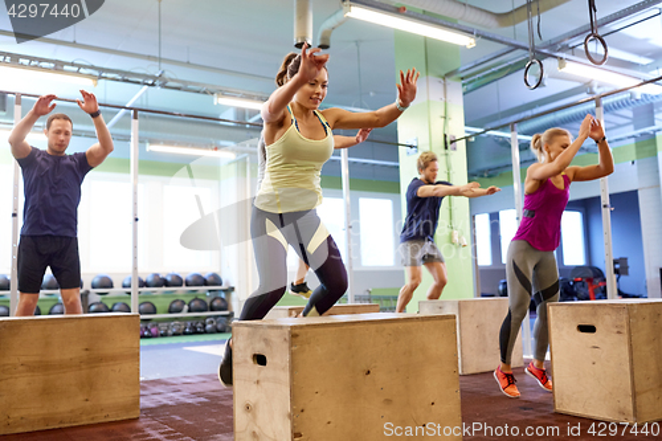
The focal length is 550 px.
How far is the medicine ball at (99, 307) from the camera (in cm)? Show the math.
Edge pixels: (87, 310), (110, 310)
True size: about 38.4 cm
Size in pixels = 110 - 87 = 23 px
Depth = focal length * true size / size in pixels = 550 * 38.4 / 23 = 918.3 cm
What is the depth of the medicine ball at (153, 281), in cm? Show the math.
Edge pixels: (145, 281), (164, 281)
True size: about 36.9 cm
Size in pixels = 164 - 145 = 19 px
Depth = focal length * true size / size in pixels = 550 * 36.9 / 19 = 1068.2 cm
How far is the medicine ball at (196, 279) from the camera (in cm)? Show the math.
Edge pixels: (184, 280), (205, 279)
True size: about 40.1 cm
Size in pixels = sqrt((205 - 184)^2 + (280 - 279)^2) = 21 px
Depth = focal length * true size / size in pixels = 550 * 40.1 / 21 = 1050.2 cm
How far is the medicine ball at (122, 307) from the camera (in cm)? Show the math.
Edge pixels: (111, 308), (130, 308)
True size: about 34.4 cm
Size in pixels = 130 - 111 = 19 px
Depth = focal length * true size / size in pixels = 550 * 34.4 / 19 = 995.8 cm
